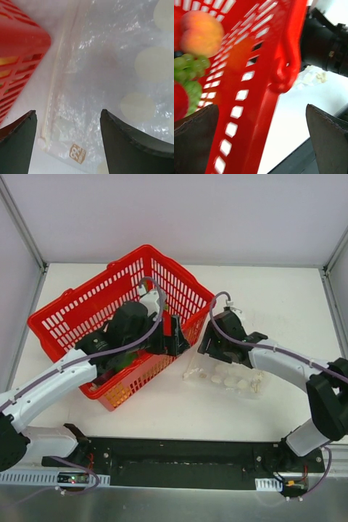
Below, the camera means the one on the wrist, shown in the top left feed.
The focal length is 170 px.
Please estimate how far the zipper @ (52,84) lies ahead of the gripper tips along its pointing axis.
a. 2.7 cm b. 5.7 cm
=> b. 5.7 cm
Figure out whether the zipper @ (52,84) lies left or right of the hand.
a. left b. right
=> a. left
